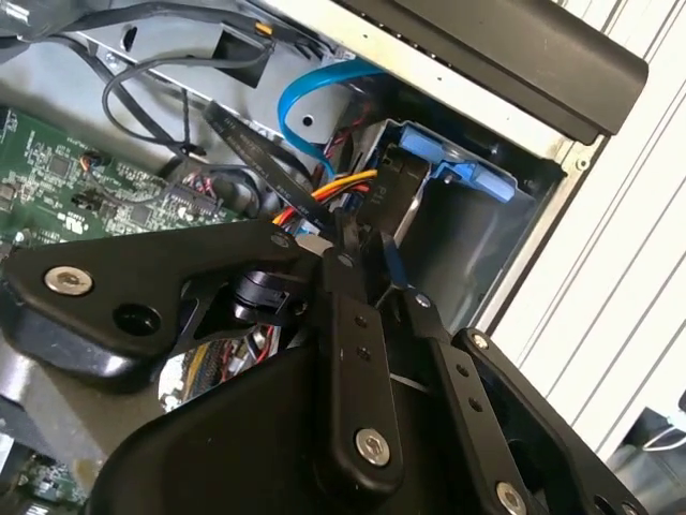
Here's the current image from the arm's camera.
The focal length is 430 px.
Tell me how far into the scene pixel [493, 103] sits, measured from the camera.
14.7 cm
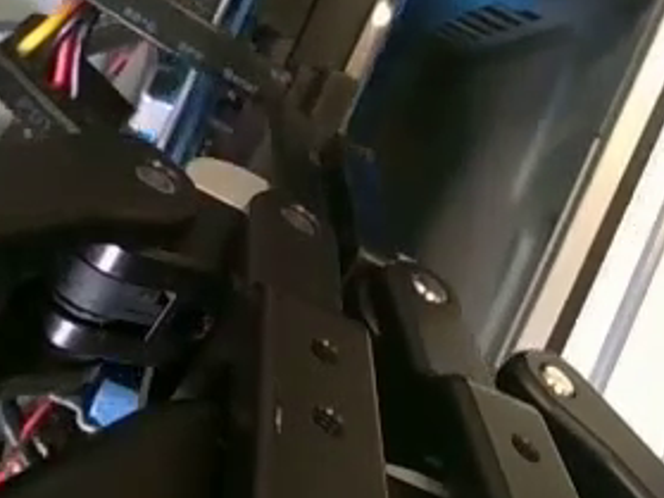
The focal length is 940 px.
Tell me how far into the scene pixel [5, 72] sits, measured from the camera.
14.4 cm
